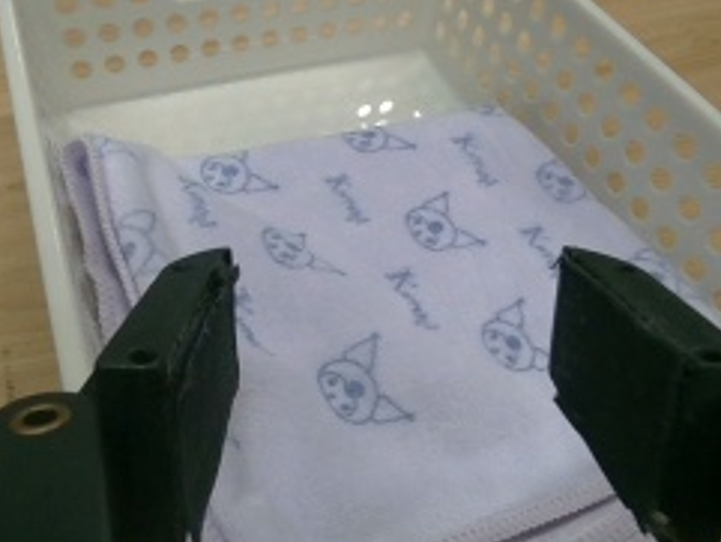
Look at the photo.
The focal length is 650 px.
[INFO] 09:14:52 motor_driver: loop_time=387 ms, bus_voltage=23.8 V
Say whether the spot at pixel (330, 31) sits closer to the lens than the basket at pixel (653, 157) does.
no

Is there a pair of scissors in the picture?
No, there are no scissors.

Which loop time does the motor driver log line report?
The log line reports a loop time of 387 ms.

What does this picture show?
A black two-fingered gripper is held over a folded pale lavender cloth with blue cartoon faces, lying in a white plastic basket with round holes.

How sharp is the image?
It is rather soft and grainy, with slightly blurred detail.

